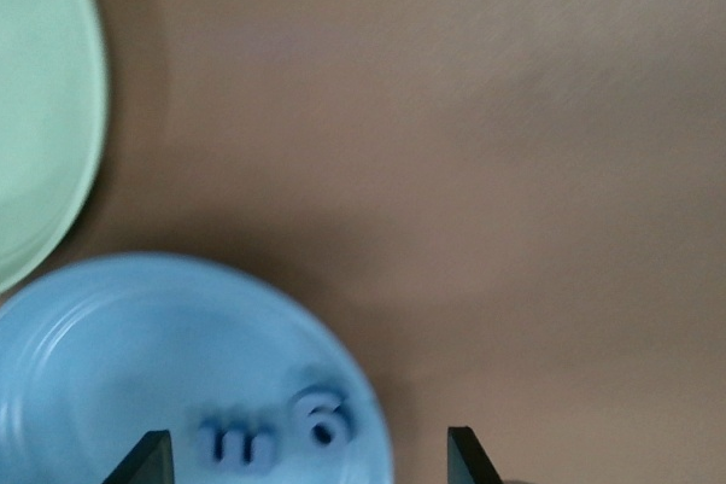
Question: Estimate how far the blue plate at column 124, row 347 sits to the left or right of the gripper tips. (in centimeters)
Answer: left: 9.2

Question: By how much should the gripper move forward to bring its tips level with the blue plate at column 124, row 347? (in centimeters) Digits only.
Answer: 5.9

Question: Check the wrist cam and decide if the hand goes up or down to aim at the blue plate at column 124, row 347.
Answer: up

